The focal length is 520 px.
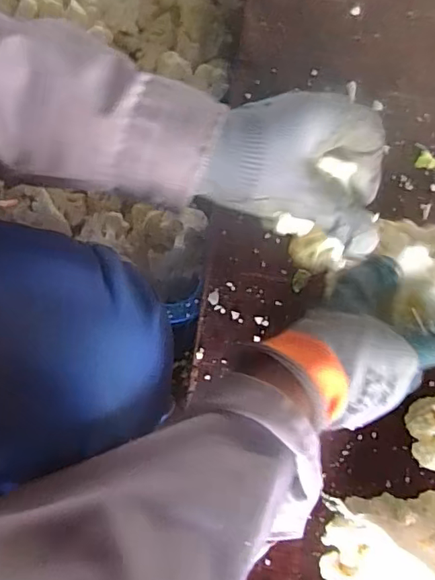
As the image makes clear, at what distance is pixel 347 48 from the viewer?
0.502 m

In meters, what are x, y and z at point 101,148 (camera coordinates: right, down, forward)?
(-0.068, -0.082, 0.301)

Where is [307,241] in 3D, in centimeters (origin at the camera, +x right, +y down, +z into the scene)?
(6.3, -3.4, 37.4)

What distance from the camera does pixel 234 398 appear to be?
0.925 ft

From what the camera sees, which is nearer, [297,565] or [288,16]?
[297,565]

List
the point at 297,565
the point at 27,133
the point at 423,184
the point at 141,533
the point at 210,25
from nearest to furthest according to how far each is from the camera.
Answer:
the point at 141,533 → the point at 27,133 → the point at 297,565 → the point at 423,184 → the point at 210,25

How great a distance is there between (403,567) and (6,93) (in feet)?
1.239

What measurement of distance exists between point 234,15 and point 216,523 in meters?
0.567

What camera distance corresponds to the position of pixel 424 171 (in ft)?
1.561

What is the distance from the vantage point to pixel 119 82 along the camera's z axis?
296 millimetres

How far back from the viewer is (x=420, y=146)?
0.481 m

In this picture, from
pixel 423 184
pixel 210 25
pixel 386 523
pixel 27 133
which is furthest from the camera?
pixel 210 25

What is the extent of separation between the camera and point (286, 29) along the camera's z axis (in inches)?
19.98

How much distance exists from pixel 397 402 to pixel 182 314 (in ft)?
0.586

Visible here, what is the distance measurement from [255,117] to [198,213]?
199mm

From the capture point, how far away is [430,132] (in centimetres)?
48.6

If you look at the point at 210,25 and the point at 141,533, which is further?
the point at 210,25

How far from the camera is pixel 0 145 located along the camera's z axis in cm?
29.5

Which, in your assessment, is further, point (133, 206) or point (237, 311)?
point (133, 206)

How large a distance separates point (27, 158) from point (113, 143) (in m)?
0.051

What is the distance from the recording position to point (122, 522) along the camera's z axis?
221mm

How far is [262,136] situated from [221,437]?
0.172 m

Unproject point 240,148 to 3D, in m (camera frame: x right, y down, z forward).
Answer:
(0.013, -0.082, 0.307)
